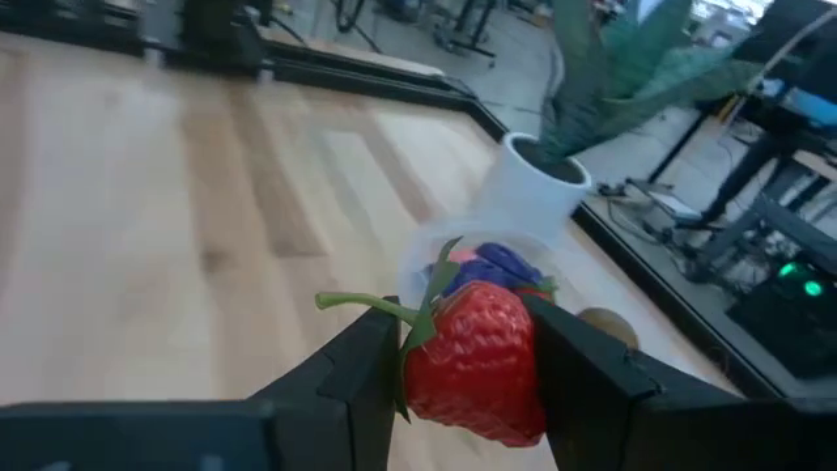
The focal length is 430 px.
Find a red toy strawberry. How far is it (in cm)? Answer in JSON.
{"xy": [468, 385], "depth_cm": 8.5}
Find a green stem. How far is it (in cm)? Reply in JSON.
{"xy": [408, 315], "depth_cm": 9.6}
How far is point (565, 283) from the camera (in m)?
0.392
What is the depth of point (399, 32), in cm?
411.6
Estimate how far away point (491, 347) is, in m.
0.086
